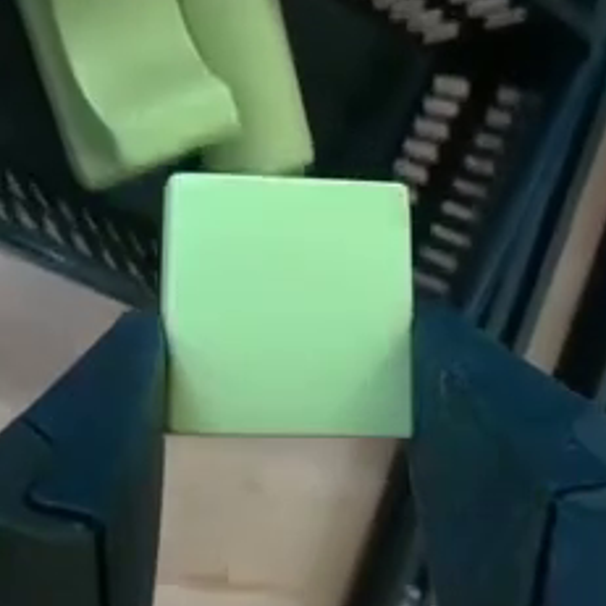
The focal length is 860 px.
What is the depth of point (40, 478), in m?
0.064
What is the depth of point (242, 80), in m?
0.213
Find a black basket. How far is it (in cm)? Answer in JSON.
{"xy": [436, 43], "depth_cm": 25.0}
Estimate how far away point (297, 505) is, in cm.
27.7
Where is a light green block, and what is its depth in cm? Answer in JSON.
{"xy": [287, 266], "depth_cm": 10.0}
